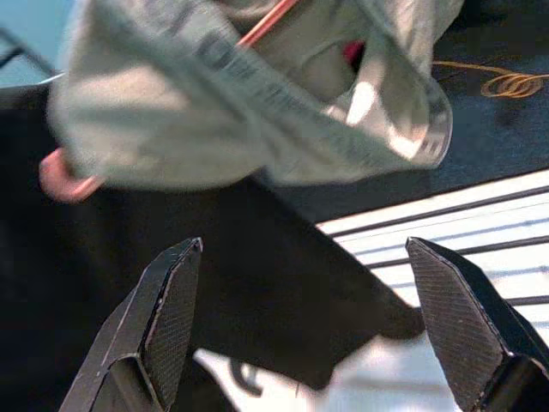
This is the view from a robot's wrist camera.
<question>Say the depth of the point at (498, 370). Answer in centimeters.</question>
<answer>Estimated at 6.7 cm.</answer>
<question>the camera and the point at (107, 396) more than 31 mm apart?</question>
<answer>Yes.</answer>
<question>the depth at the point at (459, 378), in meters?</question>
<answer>I'd say 0.082 m.</answer>
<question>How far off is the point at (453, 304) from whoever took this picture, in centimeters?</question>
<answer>Depth: 8.5 cm.</answer>
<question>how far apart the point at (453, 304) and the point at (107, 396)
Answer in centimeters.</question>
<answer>Just about 7.9 cm.</answer>
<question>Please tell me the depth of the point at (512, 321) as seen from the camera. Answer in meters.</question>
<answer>Depth: 0.070 m.</answer>
